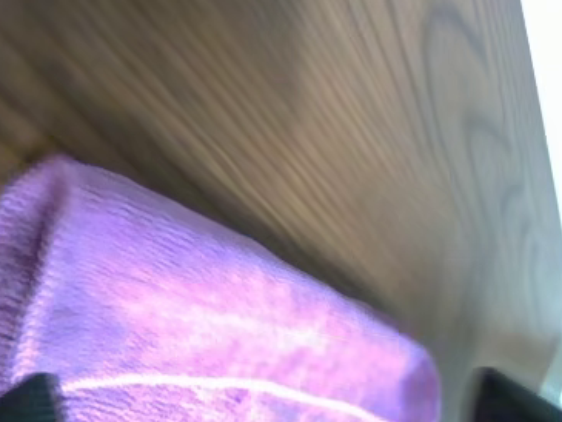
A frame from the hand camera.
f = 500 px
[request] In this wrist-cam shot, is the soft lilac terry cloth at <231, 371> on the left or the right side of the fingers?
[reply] left
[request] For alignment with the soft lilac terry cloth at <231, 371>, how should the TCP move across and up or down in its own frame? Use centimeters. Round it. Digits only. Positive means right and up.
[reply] [-1, -9]
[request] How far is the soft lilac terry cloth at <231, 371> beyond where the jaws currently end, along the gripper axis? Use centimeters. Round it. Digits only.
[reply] 11
